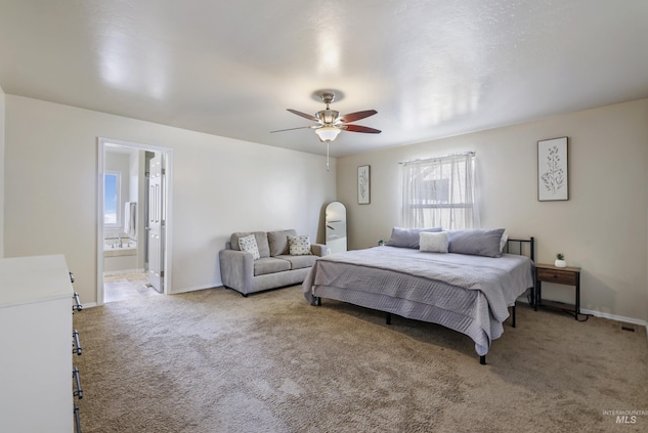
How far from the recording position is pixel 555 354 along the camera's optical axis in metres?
2.58

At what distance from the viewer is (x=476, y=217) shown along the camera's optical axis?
179 inches

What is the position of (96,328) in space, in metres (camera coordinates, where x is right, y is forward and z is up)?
(-2.36, 3.12, -1.16)

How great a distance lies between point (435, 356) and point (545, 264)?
7.59ft

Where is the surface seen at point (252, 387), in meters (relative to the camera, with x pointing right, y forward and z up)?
(-0.50, 2.11, -1.20)

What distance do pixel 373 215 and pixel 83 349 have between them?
4754 millimetres

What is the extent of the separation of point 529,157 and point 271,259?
156 inches

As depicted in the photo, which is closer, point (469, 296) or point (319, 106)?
point (469, 296)

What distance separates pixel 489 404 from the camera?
6.27 feet

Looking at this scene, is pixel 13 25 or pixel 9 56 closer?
pixel 13 25

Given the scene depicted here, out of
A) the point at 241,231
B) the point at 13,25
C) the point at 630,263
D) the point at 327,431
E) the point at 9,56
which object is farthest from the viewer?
the point at 241,231

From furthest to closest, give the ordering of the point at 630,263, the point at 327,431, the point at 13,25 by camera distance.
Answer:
the point at 630,263
the point at 13,25
the point at 327,431

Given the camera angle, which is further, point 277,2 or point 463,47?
point 463,47

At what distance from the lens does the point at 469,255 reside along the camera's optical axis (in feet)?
13.2

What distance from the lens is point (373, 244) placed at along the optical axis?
6.07 m

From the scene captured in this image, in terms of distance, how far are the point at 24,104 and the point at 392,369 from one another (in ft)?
15.3

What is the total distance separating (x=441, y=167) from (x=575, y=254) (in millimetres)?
2134

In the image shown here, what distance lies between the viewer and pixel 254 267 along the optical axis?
4398 millimetres

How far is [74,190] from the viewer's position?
365 centimetres

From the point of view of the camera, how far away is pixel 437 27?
2.01 metres

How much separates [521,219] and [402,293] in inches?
92.8

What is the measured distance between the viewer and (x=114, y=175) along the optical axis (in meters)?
6.83

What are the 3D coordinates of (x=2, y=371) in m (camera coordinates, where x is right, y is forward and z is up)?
(-1.13, 1.06, -0.54)
